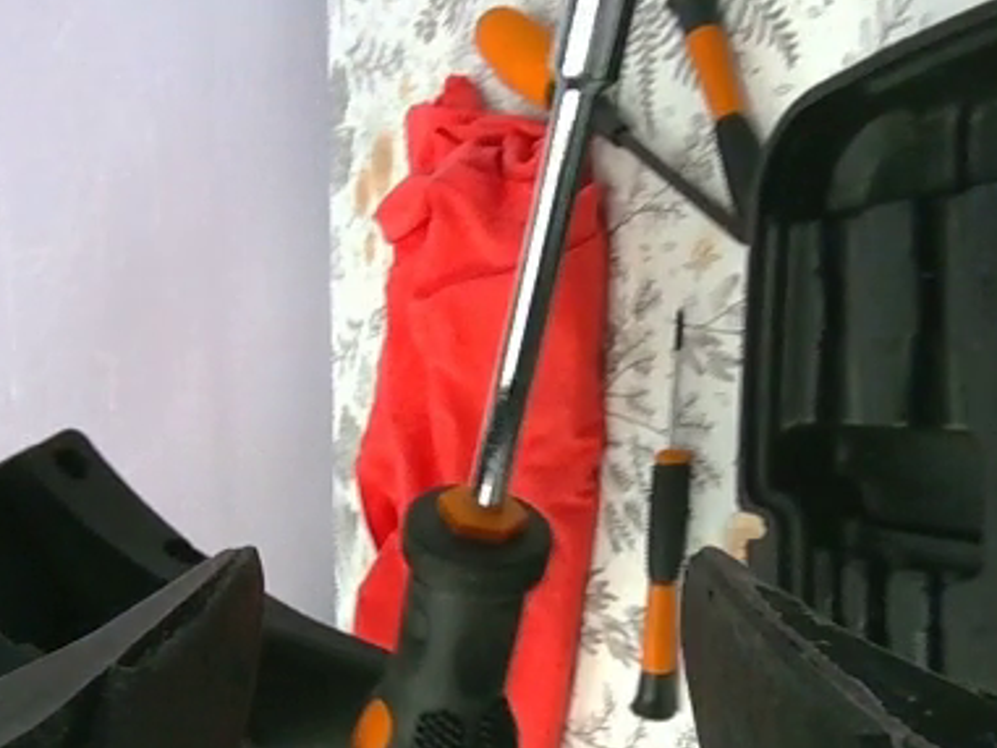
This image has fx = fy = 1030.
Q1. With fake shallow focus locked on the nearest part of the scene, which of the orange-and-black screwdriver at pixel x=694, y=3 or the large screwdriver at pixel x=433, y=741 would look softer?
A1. The orange-and-black screwdriver.

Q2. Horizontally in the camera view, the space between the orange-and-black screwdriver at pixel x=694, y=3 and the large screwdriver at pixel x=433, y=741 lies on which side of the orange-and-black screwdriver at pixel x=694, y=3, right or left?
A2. Left.

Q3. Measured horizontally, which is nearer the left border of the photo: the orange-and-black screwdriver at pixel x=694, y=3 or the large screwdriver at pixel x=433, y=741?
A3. The large screwdriver.

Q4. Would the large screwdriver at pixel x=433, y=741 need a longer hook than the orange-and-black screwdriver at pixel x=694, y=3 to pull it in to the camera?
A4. No.

